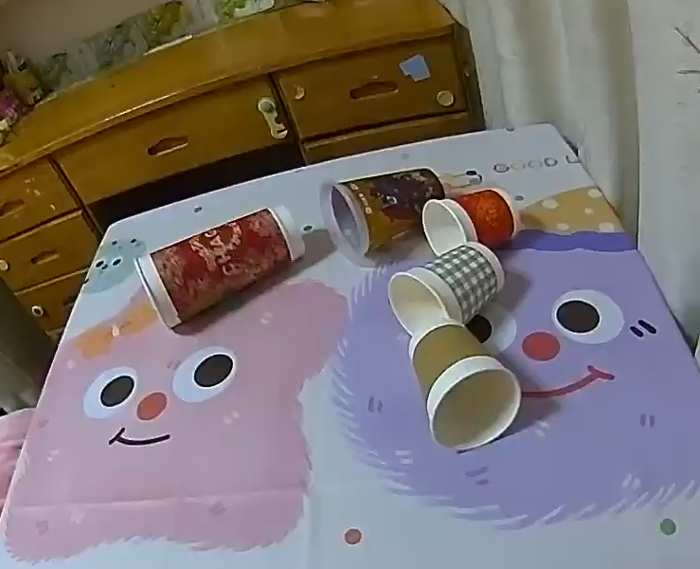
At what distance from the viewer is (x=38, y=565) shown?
0.446 metres

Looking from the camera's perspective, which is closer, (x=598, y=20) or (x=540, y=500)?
(x=540, y=500)

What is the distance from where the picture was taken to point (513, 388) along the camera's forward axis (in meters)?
0.441

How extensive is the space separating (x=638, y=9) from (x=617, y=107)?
0.194m

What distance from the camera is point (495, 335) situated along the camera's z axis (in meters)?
0.542

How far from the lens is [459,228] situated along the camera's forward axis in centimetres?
58.2

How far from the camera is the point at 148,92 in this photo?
4.241ft

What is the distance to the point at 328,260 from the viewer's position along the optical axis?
689mm

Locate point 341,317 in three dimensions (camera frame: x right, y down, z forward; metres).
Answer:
(-0.009, 0.034, 0.607)

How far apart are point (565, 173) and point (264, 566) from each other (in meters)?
0.602

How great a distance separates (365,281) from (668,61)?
0.396 m

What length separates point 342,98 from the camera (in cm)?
120.4

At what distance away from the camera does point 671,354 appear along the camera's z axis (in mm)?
480

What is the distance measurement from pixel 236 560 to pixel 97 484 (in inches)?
7.38

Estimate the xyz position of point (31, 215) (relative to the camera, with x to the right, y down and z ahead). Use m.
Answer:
(-0.808, -0.217, 1.349)

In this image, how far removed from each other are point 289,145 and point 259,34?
365 millimetres

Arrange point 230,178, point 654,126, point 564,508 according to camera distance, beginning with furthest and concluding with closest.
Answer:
point 230,178 → point 654,126 → point 564,508

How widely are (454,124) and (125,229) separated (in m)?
0.728

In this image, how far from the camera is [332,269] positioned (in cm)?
67.4

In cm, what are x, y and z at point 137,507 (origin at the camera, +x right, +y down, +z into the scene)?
(-19.4, 20.2, 47.8)

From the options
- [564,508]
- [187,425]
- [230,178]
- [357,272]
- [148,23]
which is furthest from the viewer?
[148,23]

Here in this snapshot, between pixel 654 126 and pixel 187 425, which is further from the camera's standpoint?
pixel 187 425
